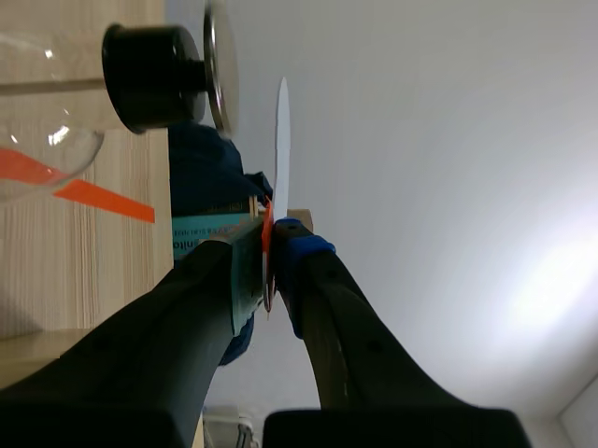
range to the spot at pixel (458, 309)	1.52 m
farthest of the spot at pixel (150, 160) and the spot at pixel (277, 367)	the spot at pixel (277, 367)
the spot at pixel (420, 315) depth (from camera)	1.53 m
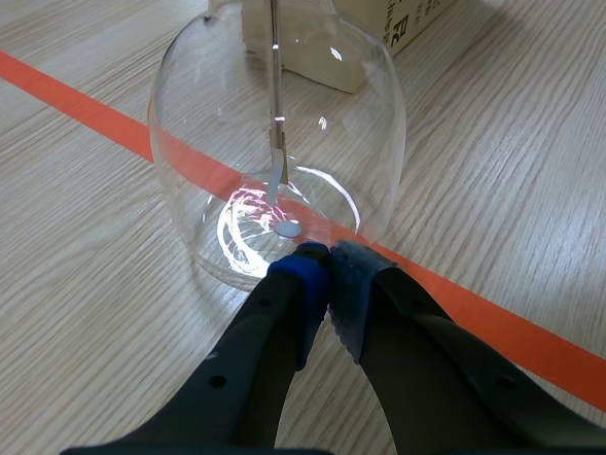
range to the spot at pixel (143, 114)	0.25 m
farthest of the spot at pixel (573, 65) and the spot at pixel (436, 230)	the spot at pixel (573, 65)
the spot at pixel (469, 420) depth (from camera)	0.07 m
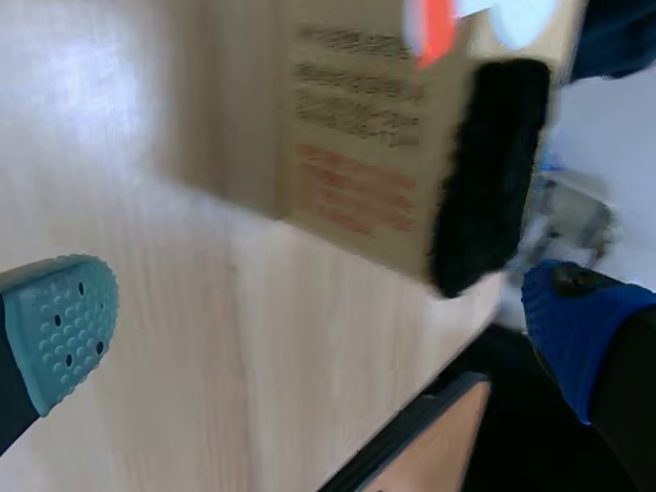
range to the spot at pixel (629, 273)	2.23 m
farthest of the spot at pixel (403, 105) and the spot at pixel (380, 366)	the spot at pixel (380, 366)
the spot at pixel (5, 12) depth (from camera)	0.16 m
